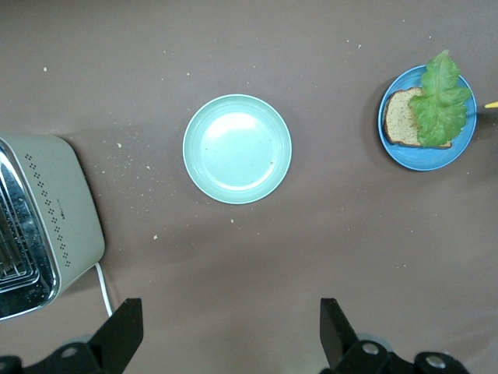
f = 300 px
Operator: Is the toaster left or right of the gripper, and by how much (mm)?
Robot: left: 264
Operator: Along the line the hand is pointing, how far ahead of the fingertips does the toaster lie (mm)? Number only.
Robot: 243
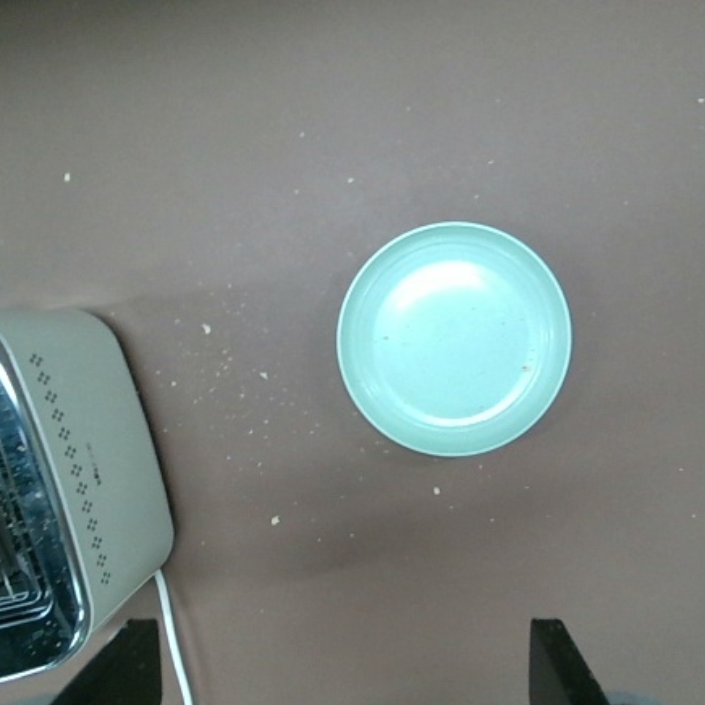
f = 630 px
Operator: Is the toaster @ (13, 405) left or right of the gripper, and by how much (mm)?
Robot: left: 222
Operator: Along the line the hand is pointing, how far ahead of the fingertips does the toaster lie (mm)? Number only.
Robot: 227
